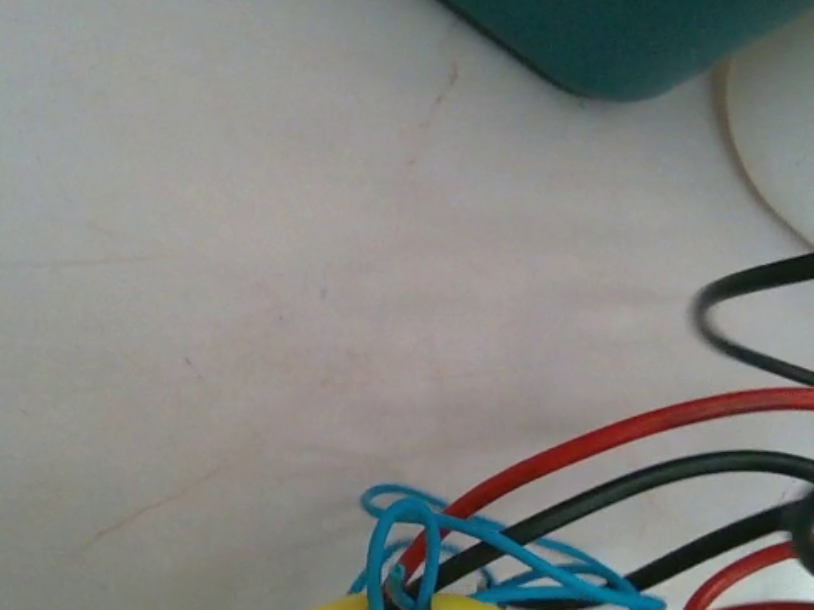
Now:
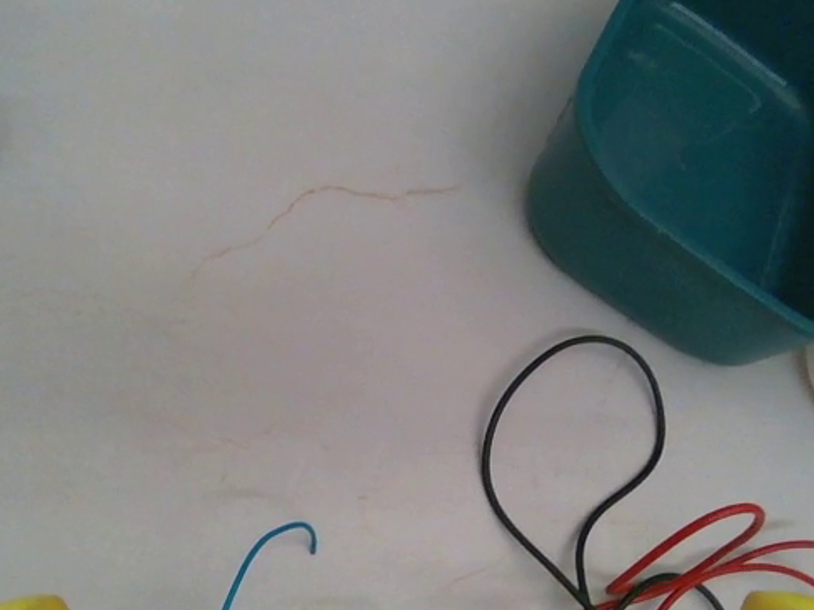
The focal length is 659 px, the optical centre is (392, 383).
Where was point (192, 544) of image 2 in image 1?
out of view
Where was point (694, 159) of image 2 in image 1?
out of view
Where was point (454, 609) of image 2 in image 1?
[101, 592]
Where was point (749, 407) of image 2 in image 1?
[650, 173]
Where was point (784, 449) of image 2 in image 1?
[700, 237]
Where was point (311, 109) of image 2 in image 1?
out of view
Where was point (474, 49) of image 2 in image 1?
out of view
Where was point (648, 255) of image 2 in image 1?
out of view
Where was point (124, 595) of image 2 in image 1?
out of view
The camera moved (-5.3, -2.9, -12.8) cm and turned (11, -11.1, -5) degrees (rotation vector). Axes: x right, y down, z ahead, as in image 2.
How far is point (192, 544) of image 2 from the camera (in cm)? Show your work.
In image 1: out of view, so can't triangulate
Estimated depth ≈ 21.5 cm
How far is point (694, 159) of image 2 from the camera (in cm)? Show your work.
In image 1: out of view, so can't triangulate
Estimated depth ≈ 35.3 cm
